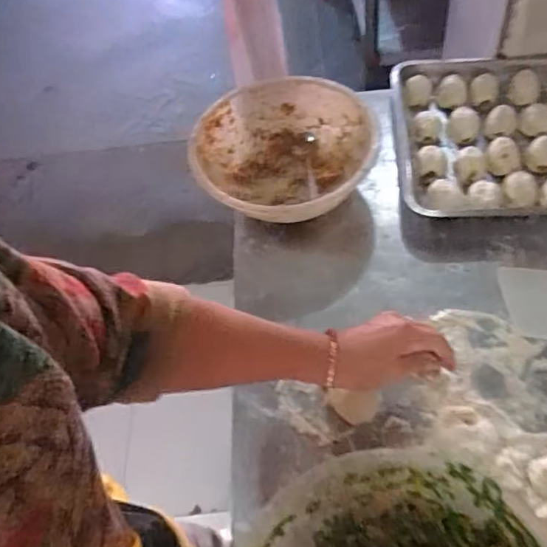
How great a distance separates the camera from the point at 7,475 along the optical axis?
25.8 centimetres

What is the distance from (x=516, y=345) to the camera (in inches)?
25.37

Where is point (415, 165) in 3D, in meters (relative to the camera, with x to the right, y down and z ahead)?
(0.220, -0.167, 0.817)

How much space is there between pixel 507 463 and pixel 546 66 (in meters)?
0.644

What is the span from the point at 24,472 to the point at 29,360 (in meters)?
0.047

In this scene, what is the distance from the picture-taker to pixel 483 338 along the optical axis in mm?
655

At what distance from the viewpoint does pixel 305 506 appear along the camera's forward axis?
558mm

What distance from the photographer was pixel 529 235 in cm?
72.3

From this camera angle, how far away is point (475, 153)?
0.781 metres

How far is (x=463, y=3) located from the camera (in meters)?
1.525

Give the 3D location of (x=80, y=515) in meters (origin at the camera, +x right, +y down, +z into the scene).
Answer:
(-0.093, 0.117, 0.306)

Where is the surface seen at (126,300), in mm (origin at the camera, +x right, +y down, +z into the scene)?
(-101, 16, 417)

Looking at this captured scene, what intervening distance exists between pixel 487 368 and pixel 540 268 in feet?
0.515

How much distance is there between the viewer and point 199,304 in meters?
0.484

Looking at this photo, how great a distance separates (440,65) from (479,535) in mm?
710

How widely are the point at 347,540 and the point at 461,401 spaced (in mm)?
188

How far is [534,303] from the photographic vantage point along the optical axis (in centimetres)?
66.3
